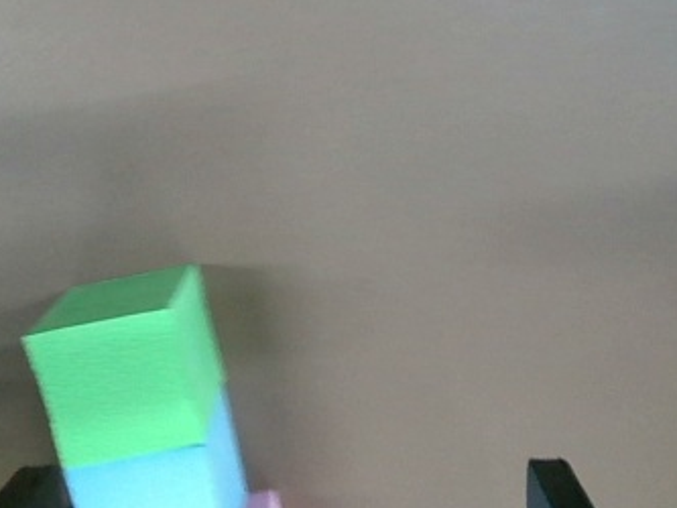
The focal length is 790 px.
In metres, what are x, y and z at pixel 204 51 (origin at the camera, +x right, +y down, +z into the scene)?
(-0.059, -0.090, 0.342)

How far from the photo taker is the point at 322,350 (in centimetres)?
38.5

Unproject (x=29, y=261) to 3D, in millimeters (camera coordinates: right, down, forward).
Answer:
(-144, 3, 370)

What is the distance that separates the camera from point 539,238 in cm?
36.9

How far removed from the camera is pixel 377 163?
358mm

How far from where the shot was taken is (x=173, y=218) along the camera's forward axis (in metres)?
0.365

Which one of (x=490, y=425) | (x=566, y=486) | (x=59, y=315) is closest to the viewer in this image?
(x=566, y=486)

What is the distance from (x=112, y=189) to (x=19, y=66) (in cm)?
6.8

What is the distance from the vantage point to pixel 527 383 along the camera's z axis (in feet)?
1.283

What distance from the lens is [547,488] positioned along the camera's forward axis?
14.0cm

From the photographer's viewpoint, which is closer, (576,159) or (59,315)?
(59,315)

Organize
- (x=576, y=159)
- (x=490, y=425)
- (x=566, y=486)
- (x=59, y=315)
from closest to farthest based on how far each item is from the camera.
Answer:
(x=566, y=486), (x=59, y=315), (x=576, y=159), (x=490, y=425)

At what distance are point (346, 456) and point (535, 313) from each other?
117mm

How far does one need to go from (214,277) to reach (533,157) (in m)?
0.159

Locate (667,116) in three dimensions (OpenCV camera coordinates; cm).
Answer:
(15.1, -6.3, 35.4)

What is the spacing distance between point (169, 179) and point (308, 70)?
0.081 m

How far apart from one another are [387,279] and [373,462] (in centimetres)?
9.6

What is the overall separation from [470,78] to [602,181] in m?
0.079

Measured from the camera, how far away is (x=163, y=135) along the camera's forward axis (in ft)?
1.159

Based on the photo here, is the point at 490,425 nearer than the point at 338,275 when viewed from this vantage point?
No

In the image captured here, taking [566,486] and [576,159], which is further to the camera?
[576,159]

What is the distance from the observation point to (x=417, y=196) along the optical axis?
14.28 inches

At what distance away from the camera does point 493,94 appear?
34.9cm
